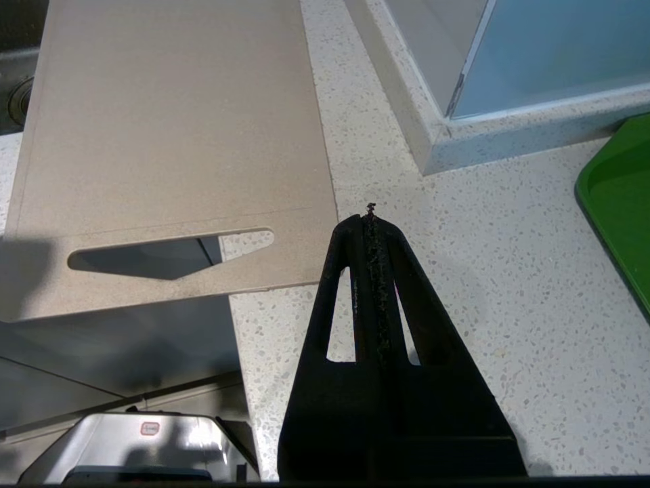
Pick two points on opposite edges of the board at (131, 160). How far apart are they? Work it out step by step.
Physical size: about 25.5 cm
Endpoints: (18, 160), (327, 160)
Size in the image = 327 - 18 = 309 px
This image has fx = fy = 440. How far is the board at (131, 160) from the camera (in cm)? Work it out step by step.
Depth = focal length * physical size / size in the image = 440 * 25.5 / 309 = 36.3 cm
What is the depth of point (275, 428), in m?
0.269
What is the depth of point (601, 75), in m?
0.321
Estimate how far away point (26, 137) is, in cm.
36.8
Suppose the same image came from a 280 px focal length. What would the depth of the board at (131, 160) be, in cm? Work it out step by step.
Depth = focal length * physical size / size in the image = 280 * 25.5 / 309 = 23.1 cm
